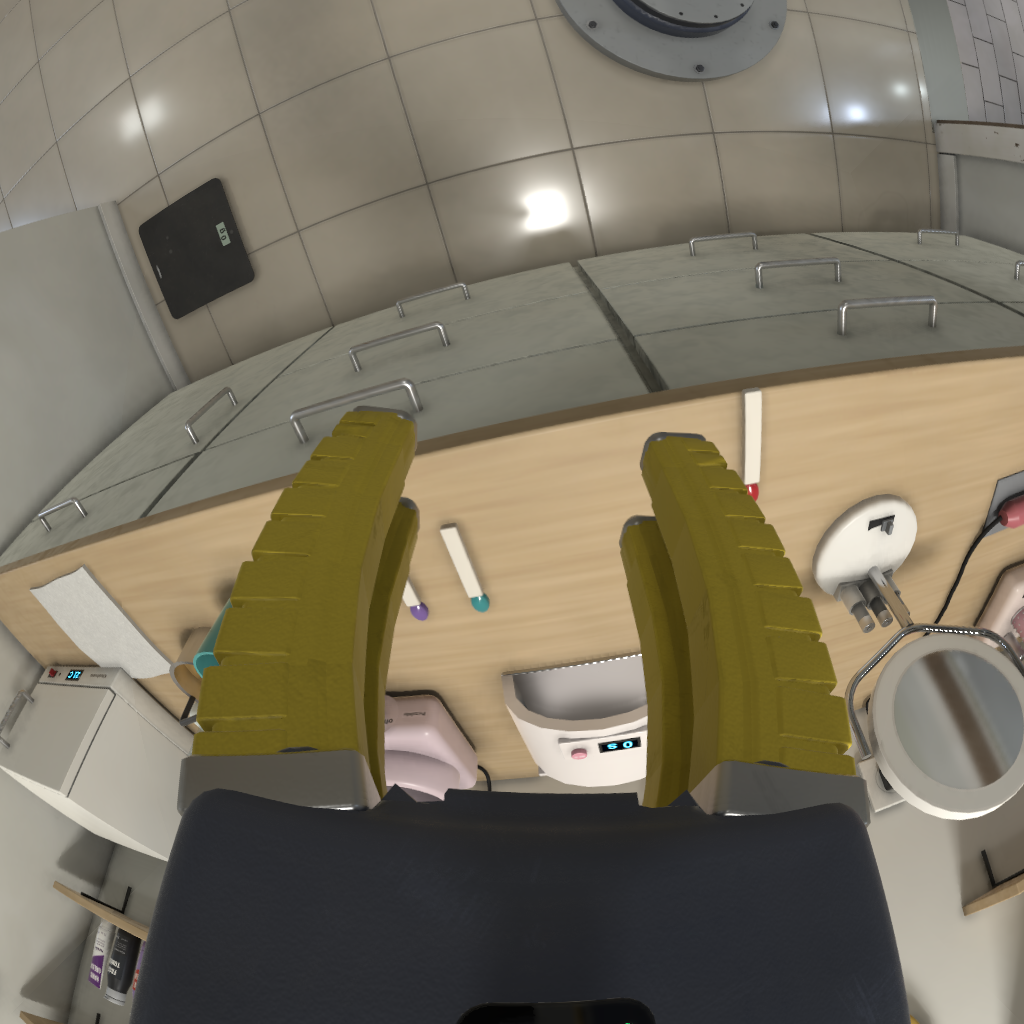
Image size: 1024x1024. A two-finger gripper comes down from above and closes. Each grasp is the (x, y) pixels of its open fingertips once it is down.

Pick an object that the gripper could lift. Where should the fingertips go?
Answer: [[447, 571], [487, 565]]

